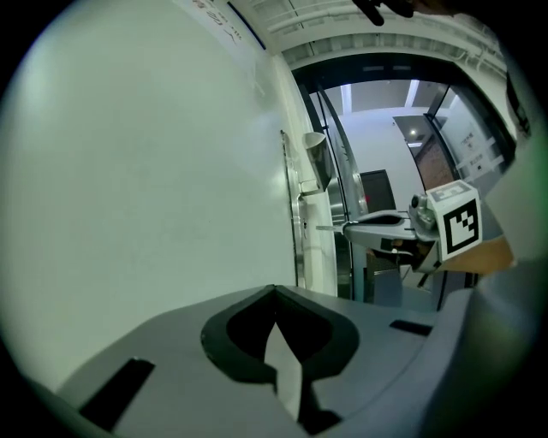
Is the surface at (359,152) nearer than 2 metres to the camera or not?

No

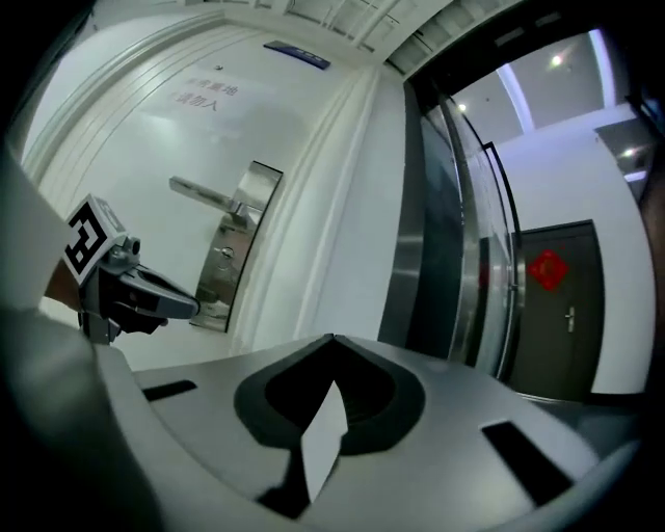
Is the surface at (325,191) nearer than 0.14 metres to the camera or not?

No

